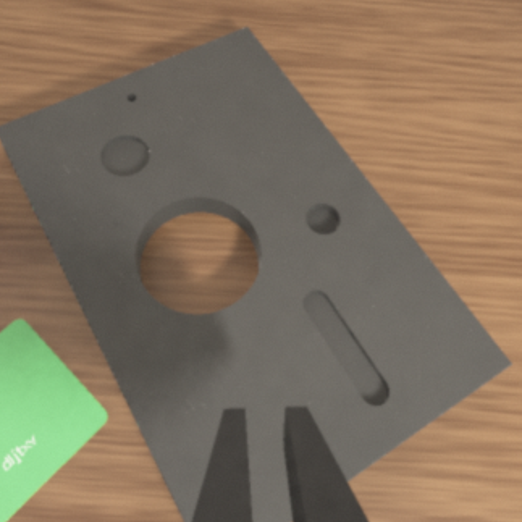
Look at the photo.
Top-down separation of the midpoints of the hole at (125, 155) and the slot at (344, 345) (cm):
11.9
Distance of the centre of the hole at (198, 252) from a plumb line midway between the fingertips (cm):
6.8
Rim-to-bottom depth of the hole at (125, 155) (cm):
0.3
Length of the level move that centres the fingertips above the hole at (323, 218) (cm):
8.6
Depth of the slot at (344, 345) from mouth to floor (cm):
0.4
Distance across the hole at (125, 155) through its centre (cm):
2.1
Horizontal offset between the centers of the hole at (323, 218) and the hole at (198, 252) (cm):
5.3
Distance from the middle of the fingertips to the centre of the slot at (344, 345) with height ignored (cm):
4.4
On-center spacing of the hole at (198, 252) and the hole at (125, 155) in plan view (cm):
5.5
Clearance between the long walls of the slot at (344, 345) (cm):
1.1
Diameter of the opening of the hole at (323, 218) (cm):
1.4
